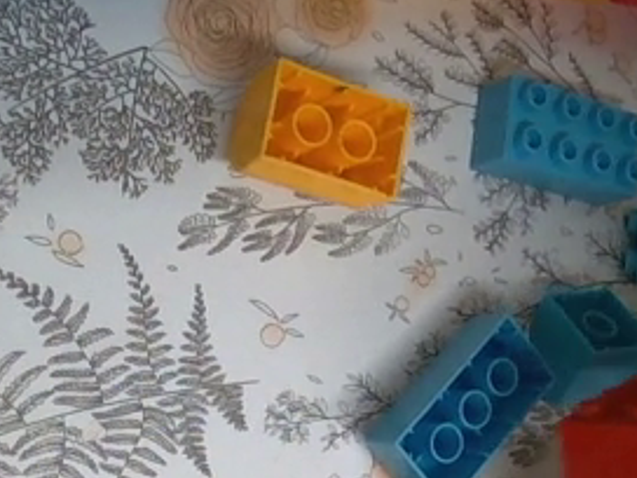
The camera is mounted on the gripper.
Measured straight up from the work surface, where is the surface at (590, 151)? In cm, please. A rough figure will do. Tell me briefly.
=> Its height is 2 centimetres.
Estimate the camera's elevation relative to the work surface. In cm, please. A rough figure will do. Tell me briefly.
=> The camera is at 27 centimetres.
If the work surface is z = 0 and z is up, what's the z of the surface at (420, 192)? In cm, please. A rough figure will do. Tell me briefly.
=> Its height is 0 centimetres.
